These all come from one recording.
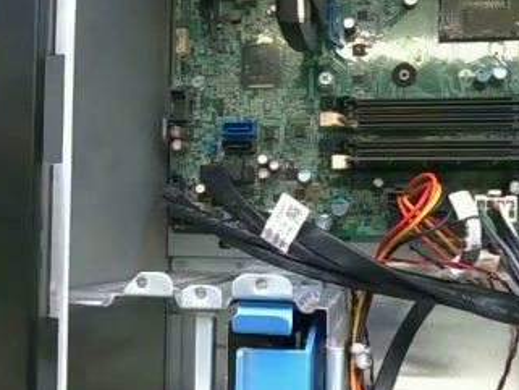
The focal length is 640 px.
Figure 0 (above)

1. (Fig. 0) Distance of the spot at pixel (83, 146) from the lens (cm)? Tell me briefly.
Around 23.4 cm.
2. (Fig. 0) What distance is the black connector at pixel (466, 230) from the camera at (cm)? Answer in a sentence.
The camera is 25.1 cm from the black connector at pixel (466, 230).
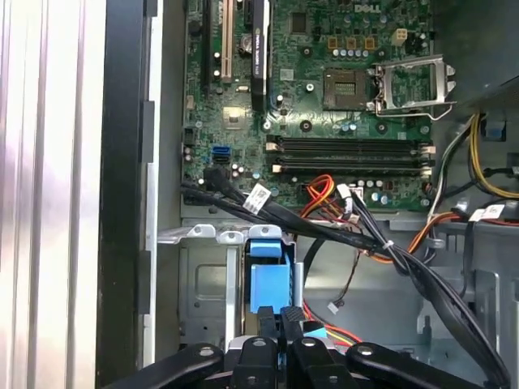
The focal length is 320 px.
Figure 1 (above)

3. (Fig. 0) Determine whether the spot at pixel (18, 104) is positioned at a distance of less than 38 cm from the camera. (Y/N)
Y.
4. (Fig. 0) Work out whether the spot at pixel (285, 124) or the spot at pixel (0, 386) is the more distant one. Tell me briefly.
I'd go with the spot at pixel (285, 124).
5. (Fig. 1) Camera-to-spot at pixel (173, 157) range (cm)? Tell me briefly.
Approximately 28.0 cm.
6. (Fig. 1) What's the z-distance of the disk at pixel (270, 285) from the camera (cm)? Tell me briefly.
17.3 cm from the camera.
